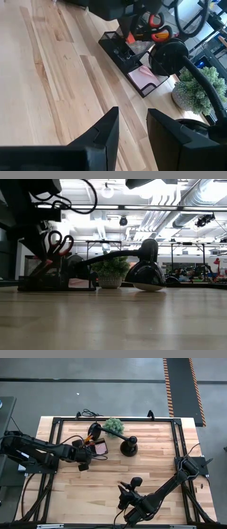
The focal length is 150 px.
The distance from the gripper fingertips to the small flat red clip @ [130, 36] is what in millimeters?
311mm
